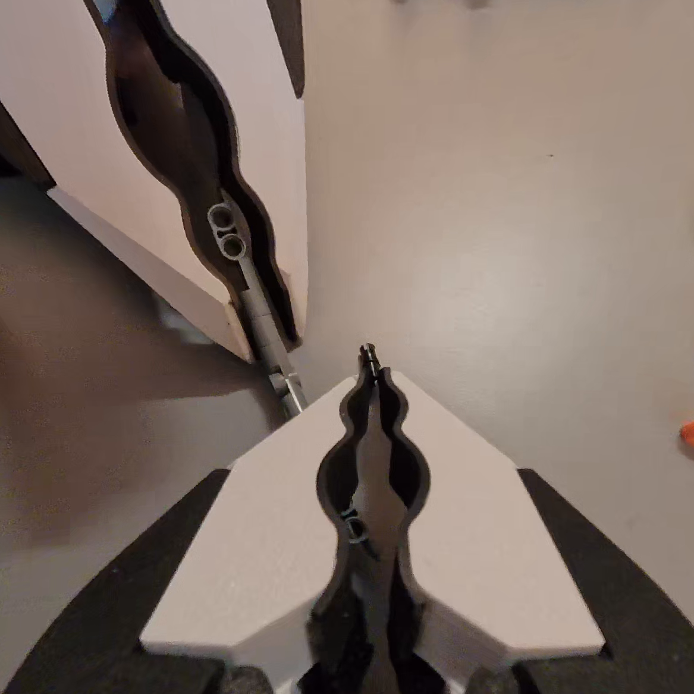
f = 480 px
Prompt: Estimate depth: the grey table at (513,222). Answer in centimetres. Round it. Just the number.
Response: 18

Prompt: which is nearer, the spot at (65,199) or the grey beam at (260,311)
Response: spot at (65,199)

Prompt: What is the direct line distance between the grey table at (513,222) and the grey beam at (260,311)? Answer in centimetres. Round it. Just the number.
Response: 10

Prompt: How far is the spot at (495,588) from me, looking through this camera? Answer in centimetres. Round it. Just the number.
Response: 6

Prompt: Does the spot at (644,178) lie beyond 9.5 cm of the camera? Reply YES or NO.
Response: YES

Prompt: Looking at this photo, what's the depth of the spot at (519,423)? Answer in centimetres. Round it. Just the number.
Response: 15

